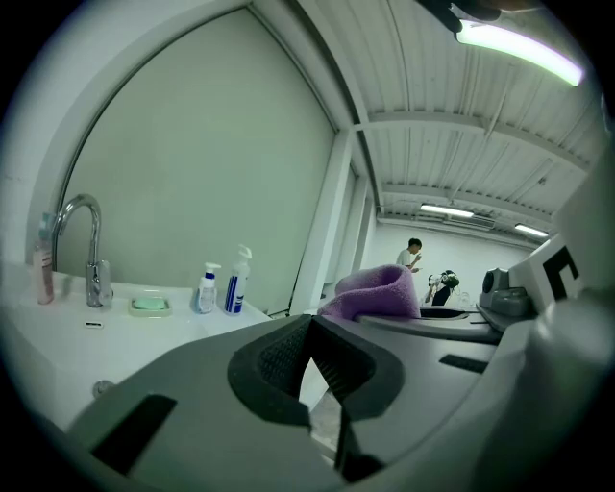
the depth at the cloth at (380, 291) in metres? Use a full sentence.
The z-distance from the camera to the cloth at (380, 291) is 0.10 m.
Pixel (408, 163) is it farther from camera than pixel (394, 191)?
No.
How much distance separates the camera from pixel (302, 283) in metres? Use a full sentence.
In camera coordinates, pixel (302, 283) has a depth of 1.36 m.
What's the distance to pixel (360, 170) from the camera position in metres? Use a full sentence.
In camera coordinates, pixel (360, 170) has a depth of 2.19 m.
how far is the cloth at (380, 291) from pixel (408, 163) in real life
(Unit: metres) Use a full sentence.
The estimated distance from the cloth at (380, 291) to pixel (408, 163) is 2.86 m.
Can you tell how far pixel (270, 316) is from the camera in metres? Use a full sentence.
The z-distance from the camera to pixel (270, 316) is 1.13 m.
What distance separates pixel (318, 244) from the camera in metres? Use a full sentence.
Looking through the camera, pixel (318, 244) is about 1.36 m away.
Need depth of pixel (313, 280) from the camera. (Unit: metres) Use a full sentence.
The depth at pixel (313, 280) is 1.33 m.
